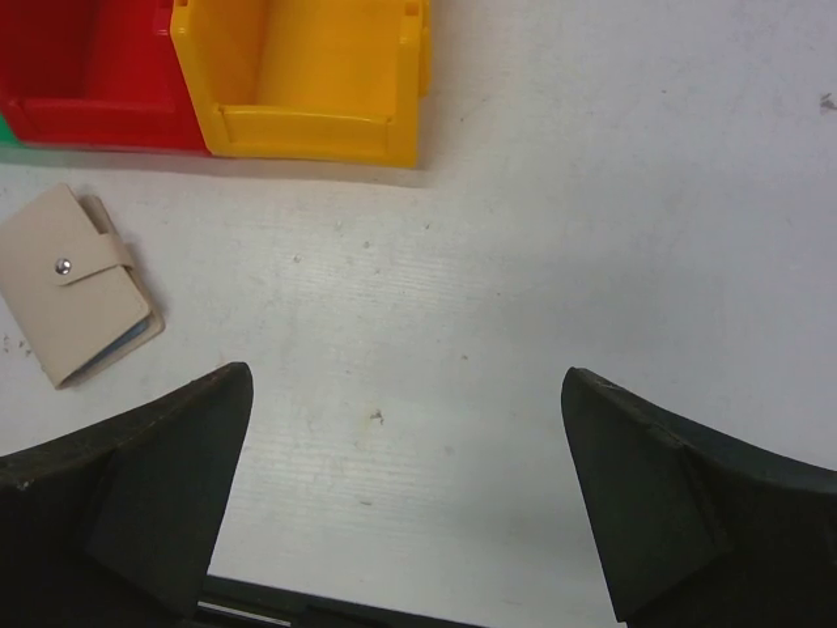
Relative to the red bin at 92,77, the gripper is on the right.
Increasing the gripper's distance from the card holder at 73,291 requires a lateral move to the right.
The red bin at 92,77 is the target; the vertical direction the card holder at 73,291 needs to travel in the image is up.
